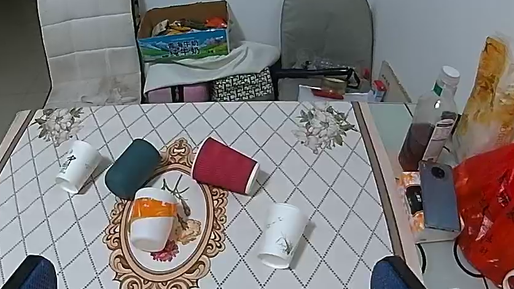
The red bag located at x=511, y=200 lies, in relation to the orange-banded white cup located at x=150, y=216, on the right side of it in the image.
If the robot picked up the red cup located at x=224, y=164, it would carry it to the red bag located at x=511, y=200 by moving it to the right in the frame.
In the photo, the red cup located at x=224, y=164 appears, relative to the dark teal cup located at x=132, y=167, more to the right.
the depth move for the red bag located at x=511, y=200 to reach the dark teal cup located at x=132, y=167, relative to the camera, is farther
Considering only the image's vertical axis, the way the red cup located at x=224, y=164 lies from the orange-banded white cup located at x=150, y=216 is up.
